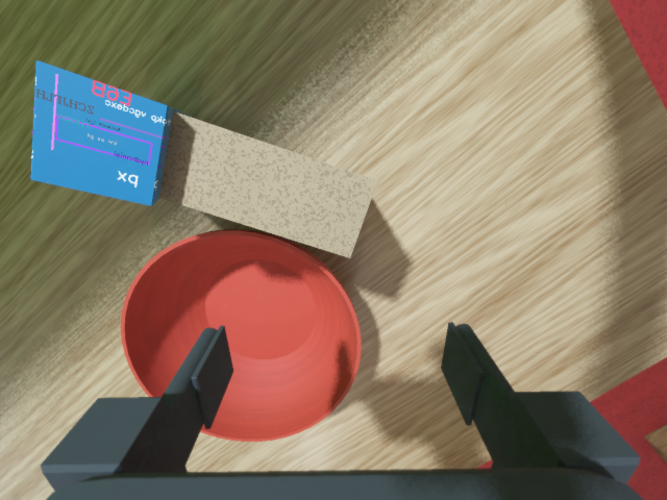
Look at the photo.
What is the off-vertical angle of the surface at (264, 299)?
90°
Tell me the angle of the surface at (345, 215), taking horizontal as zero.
0°
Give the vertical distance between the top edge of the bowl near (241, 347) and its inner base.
0.061 meters
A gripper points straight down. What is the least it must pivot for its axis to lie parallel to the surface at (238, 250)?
46°
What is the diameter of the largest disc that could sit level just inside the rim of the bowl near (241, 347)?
0.185 meters
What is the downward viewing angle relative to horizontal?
75°
